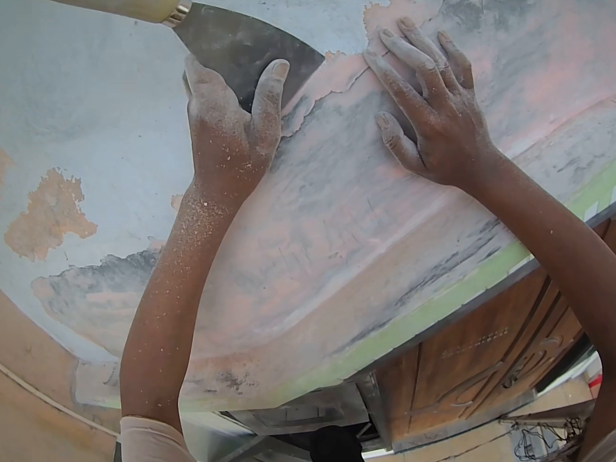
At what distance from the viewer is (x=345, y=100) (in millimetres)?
218

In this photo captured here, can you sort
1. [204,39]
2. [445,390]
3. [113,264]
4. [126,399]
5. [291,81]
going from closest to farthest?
[204,39]
[291,81]
[126,399]
[113,264]
[445,390]

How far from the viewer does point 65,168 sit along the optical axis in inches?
8.57

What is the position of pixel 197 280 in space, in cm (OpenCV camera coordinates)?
(-9.0, 4.0, 22.2)

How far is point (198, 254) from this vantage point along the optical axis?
0.694 ft

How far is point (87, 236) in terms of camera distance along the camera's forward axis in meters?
0.275

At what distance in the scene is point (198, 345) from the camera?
1.431 feet

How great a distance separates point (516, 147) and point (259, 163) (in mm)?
276

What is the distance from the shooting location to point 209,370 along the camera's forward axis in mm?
430

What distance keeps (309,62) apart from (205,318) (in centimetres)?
35.0

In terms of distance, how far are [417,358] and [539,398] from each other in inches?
84.50

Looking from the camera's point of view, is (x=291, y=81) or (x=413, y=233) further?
(x=413, y=233)

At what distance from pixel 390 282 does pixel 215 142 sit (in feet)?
0.745

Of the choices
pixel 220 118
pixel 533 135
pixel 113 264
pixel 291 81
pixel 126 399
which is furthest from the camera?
pixel 113 264

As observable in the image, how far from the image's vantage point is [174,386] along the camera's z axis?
0.238 m

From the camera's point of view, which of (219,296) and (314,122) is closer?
(314,122)

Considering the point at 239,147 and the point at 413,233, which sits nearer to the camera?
the point at 239,147

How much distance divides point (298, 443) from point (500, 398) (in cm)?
172.0

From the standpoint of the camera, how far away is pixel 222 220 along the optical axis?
210 mm

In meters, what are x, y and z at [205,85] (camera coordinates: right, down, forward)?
(-0.057, -0.082, 0.139)

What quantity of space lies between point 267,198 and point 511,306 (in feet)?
2.560

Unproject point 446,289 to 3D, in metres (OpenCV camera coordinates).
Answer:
(0.131, 0.055, 0.247)

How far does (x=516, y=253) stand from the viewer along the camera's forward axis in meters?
0.217
